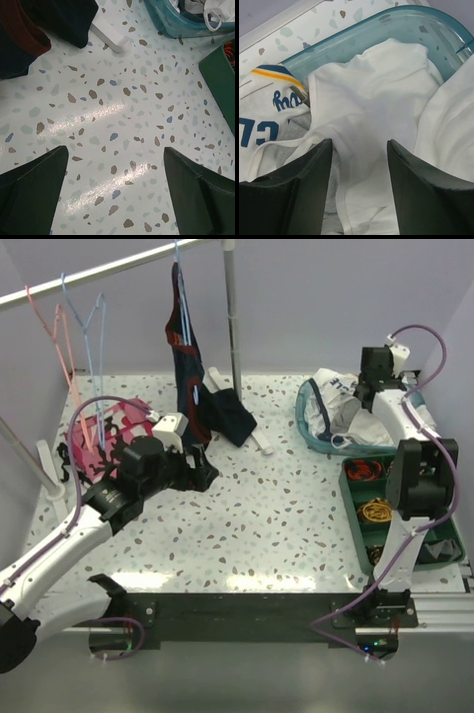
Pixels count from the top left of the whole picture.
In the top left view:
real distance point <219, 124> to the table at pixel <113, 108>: 28 centimetres
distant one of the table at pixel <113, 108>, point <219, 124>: point <219, 124>
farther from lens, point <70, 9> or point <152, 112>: point <152, 112>
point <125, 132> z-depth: 37 centimetres
